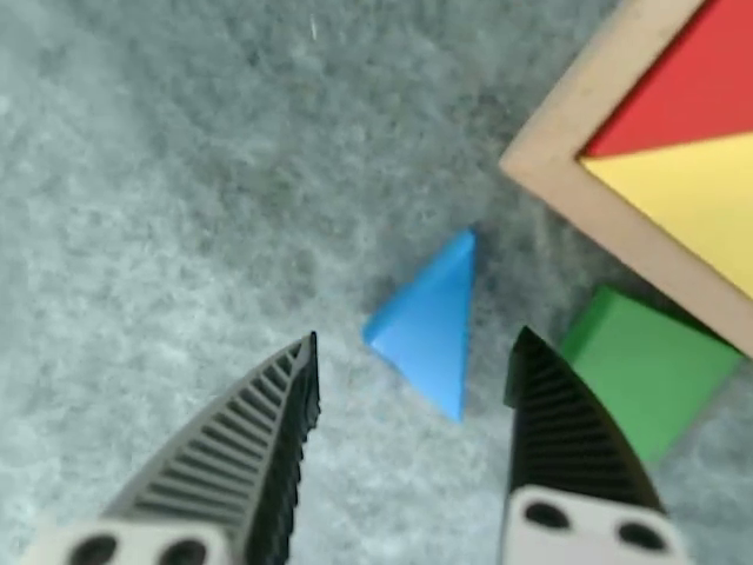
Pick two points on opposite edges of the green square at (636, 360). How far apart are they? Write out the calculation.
Physical span ≈ 3.7 cm
Edge pixels: (581, 313), (698, 413)
Apparent span = sqrt((698 - 581)^2 + (413 - 313)^2) = 154 px
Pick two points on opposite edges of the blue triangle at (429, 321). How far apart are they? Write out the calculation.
Physical span ≈ 2.4 cm
Edge pixels: (371, 317), (468, 325)
Apparent span = sqrt((468 - 371)^2 + (325 - 317)^2) = 97 px
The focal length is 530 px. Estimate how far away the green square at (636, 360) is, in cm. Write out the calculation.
Distance from the camera = focal length * physical span / apparent span = 530 * 3.7 / 154 = 12.7 cm
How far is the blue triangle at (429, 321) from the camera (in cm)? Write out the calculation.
Distance from the camera = focal length * physical span / apparent span = 530 * 2.4 / 97 = 13.1 cm
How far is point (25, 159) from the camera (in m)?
0.12
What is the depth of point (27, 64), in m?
0.11
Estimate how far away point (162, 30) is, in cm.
10.8
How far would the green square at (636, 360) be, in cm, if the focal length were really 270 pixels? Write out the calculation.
Distance from the camera = focal length * physical span / apparent span = 270 * 3.7 / 154 = 6.5 cm
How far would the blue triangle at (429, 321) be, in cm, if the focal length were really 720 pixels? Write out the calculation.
Distance from the camera = focal length * physical span / apparent span = 720 * 2.4 / 97 = 17.8 cm
